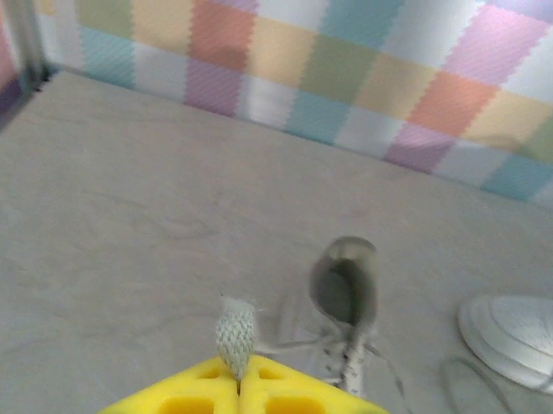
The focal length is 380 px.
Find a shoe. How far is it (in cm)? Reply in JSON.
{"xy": [506, 329], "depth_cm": 43.3}
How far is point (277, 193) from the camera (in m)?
0.554
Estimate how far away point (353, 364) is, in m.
0.319
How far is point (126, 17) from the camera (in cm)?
55.0
